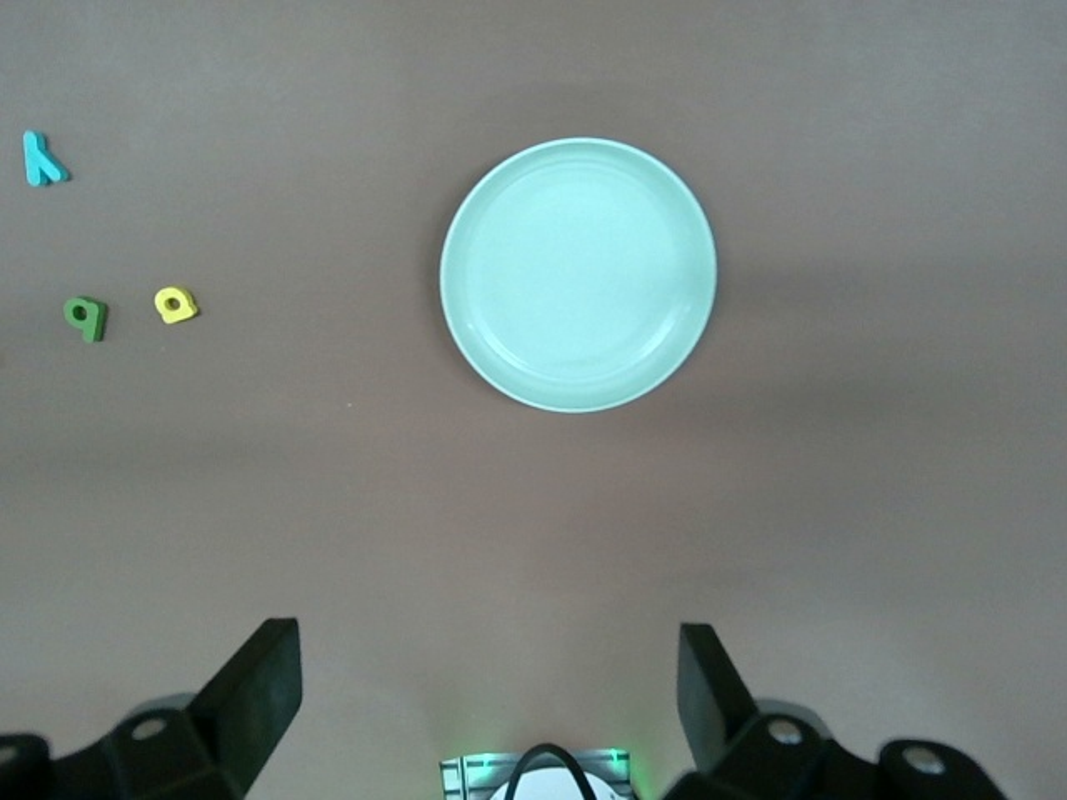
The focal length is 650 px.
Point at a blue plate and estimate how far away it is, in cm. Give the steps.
Pixel: (579, 254)
Endpoints: (440, 275), (716, 275)
Apparent span = 716 - 440 = 276 px
Physical span ≈ 19.9 cm
Distance from the camera = focal length · physical span / apparent span = 650 · 19.9 / 276 = 46.9 cm
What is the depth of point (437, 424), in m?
0.528
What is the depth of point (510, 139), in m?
0.451
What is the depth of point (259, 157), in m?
0.450
